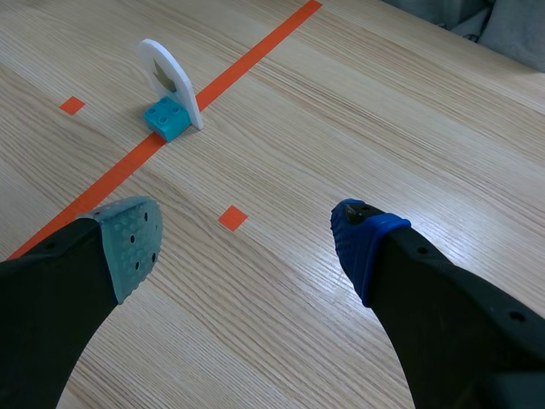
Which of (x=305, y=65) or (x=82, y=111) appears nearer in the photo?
(x=82, y=111)

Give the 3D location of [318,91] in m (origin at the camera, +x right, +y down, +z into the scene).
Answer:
(0.046, -0.128, 0.383)

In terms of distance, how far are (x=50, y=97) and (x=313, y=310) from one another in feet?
1.153

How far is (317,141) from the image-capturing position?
13.80 inches

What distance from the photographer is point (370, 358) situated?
25.6cm

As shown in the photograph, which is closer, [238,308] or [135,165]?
[238,308]

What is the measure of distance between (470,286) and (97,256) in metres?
0.098

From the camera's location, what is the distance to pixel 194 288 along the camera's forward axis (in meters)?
0.272

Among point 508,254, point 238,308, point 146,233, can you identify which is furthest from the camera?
point 508,254

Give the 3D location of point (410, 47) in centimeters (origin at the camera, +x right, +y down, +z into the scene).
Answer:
(17.4, -20.3, 43.1)

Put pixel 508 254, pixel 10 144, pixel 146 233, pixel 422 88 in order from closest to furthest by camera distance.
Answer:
pixel 146 233, pixel 508 254, pixel 10 144, pixel 422 88

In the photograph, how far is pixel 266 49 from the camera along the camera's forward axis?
16.17 inches

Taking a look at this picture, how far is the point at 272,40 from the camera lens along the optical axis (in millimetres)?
420

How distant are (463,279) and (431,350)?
21 mm

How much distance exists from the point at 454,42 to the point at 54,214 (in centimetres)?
51.2

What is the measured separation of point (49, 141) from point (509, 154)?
482 millimetres

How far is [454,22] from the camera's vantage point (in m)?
0.489

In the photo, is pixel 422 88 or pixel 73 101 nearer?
pixel 73 101

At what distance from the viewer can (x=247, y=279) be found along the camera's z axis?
278mm

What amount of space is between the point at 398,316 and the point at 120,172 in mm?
296

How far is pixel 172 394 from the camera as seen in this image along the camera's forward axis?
23.6 centimetres

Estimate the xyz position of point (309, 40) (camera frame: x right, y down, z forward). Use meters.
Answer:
(0.041, -0.208, 0.424)

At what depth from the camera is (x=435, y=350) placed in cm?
8.1
